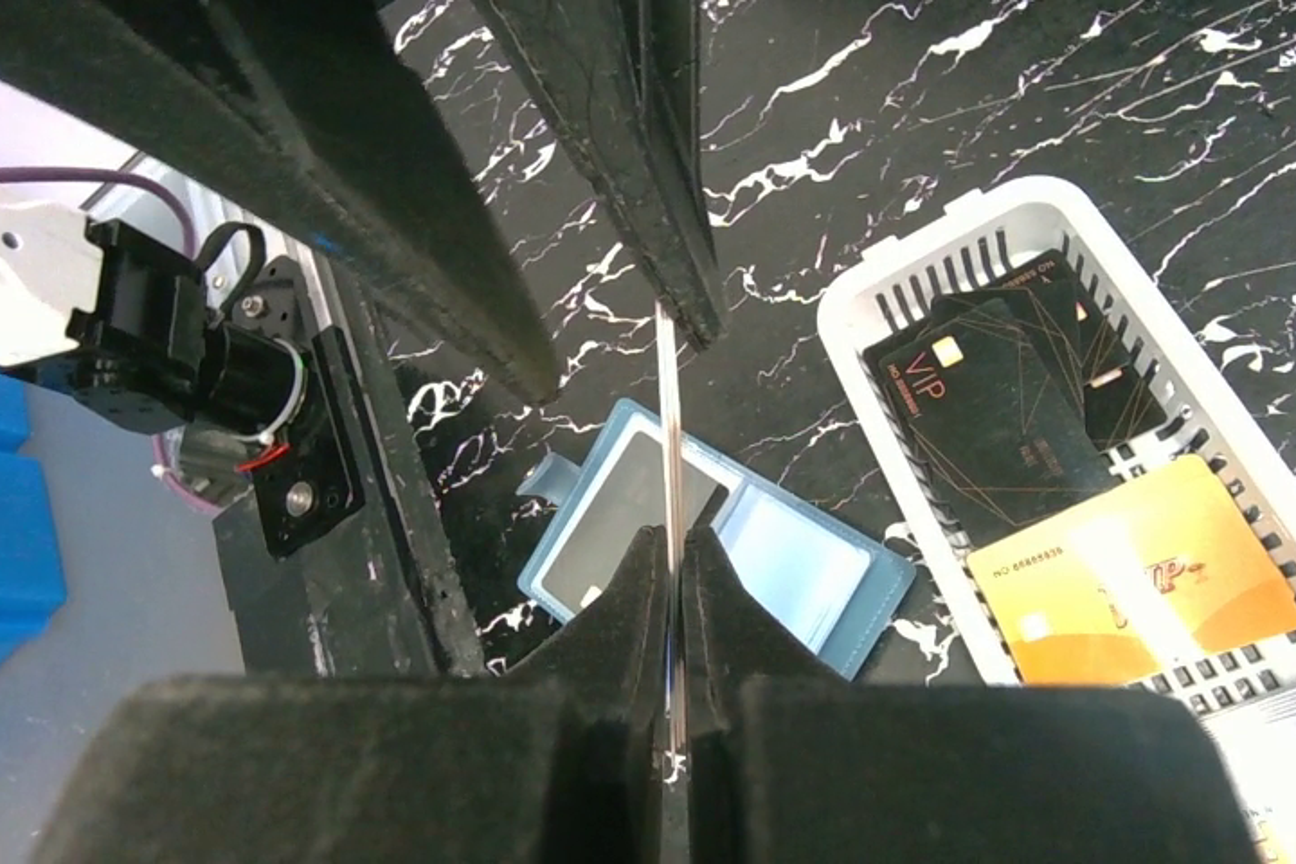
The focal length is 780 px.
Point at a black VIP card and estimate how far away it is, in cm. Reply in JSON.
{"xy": [1007, 450], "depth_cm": 29.3}
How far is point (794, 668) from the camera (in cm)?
8.1
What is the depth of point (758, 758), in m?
0.033
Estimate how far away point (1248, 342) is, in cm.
28.2
